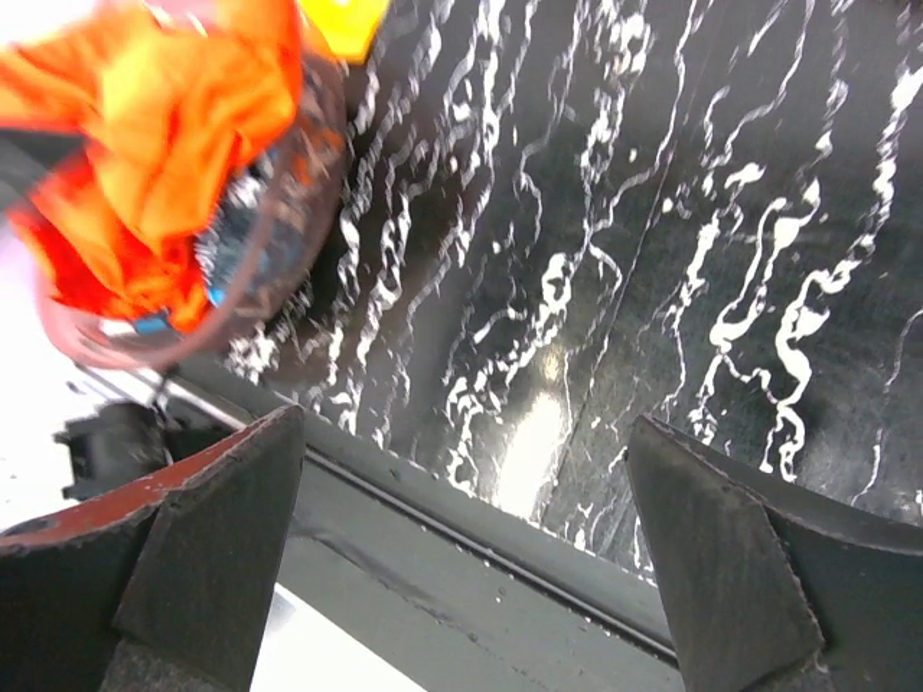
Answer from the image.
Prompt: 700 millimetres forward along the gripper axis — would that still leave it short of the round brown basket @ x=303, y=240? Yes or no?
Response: No

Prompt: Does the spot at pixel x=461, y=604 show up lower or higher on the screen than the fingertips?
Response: Lower

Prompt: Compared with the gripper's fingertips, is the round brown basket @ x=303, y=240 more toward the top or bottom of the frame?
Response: Top

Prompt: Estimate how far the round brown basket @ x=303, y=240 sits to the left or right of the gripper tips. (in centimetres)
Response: 14.2 to the left

